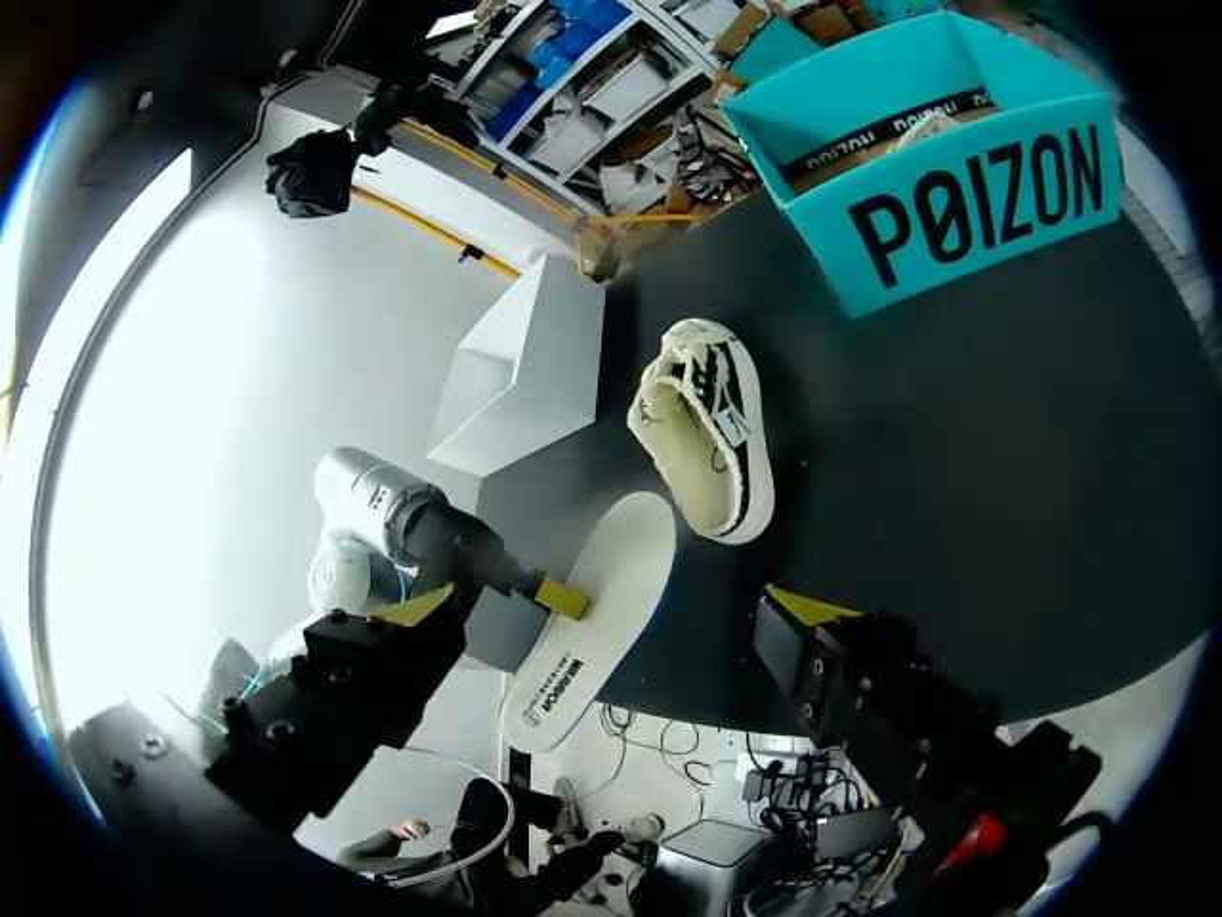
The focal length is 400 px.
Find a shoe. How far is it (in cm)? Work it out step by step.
Position in the image: (732, 511)
Edge pixels: (640, 442), (763, 424)
Size in pixels = sqrt((763 - 640)**2 + (442 - 424)**2) = 124 px
Actual size ~ 11.9 cm
Depth = focal length * actual size / size in pixels = 400 * 11.9 / 124 = 38.4 cm
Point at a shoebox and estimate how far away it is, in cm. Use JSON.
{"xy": [898, 199], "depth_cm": 19.8}
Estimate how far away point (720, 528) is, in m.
0.324
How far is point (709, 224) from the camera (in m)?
0.550
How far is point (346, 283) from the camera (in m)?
1.460
